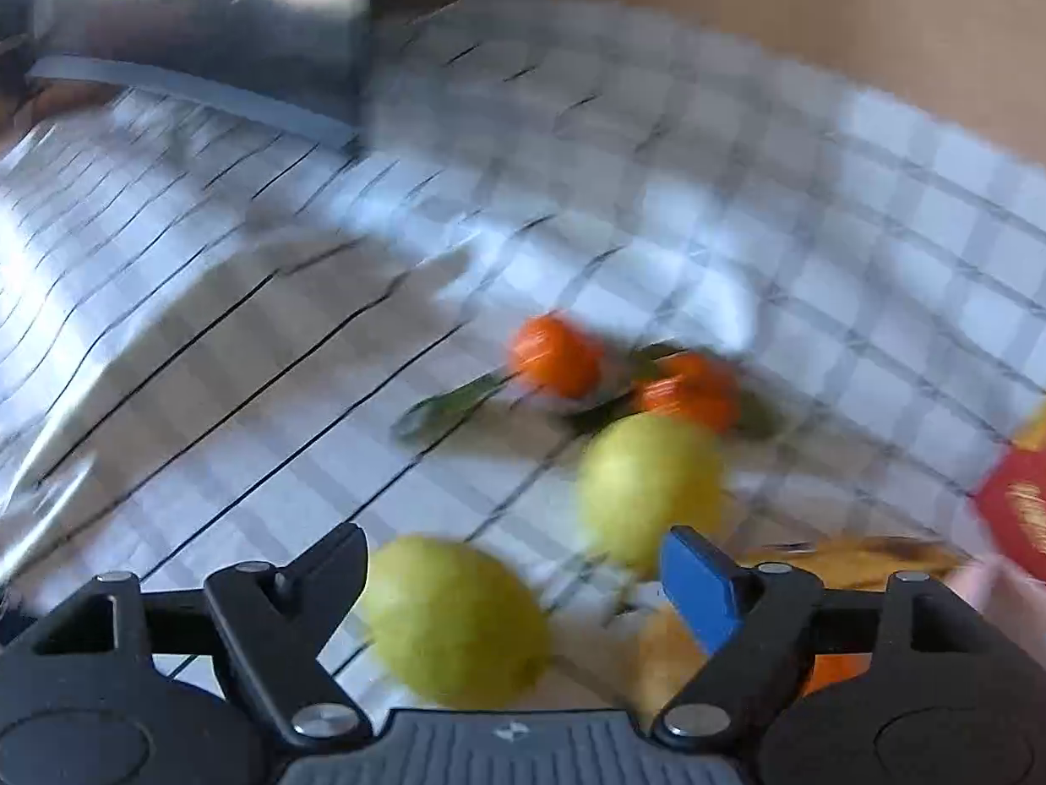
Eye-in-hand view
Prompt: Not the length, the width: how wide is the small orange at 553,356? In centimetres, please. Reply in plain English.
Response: Close to 4.5cm.

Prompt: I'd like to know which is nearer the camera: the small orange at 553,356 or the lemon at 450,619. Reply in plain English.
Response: Closer: the lemon

